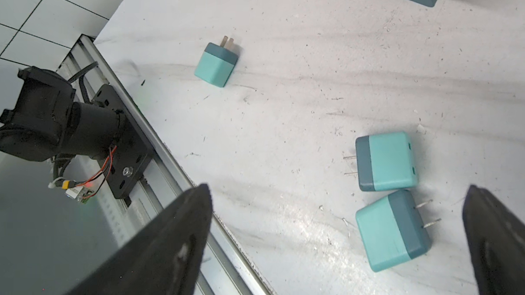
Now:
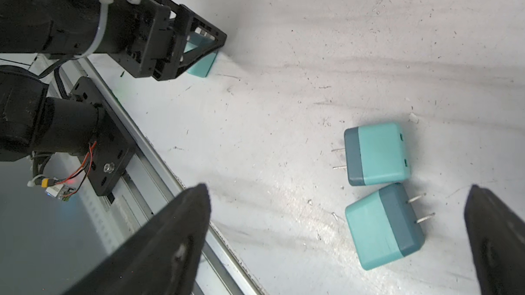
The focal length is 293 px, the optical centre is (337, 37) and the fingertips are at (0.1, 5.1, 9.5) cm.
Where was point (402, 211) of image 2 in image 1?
[409, 216]
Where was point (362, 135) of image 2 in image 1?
[372, 143]
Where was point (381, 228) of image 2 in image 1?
[390, 232]
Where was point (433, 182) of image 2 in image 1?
[440, 191]
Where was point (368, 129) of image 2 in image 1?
[379, 138]
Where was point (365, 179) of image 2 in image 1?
[375, 185]
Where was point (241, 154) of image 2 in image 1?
[255, 161]
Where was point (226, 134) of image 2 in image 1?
[241, 141]
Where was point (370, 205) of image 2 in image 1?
[379, 209]
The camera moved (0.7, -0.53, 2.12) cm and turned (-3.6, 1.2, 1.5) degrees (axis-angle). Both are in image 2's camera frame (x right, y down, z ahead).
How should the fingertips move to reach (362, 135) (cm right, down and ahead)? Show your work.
In image 1: (372, 143)
Lens distortion: small, but non-square pixels can throw off triangulation
Depth ≈ 23.5 cm
Right of the camera ≈ 2.0 cm
Down from the camera ≈ 7.3 cm
Offset = (right, down, depth) - fingertips = (2.0, 7.3, 23.5) - (0.1, 5.1, 9.5) = (1.9, 2.2, 14.0) cm
Is that point where the fingertips would close? no
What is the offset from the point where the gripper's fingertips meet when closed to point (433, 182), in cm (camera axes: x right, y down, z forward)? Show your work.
In image 1: (440, 191)
Lens distortion: small, but non-square pixels can throw off triangulation
Depth ≈ 22.8 cm
Right of the camera ≈ 7.5 cm
Down from the camera ≈ 10.6 cm
Offset = (right, down, depth) - fingertips = (7.5, 10.6, 22.8) - (0.1, 5.1, 9.5) = (7.4, 5.5, 13.3) cm
Is that point where the fingertips would close? no
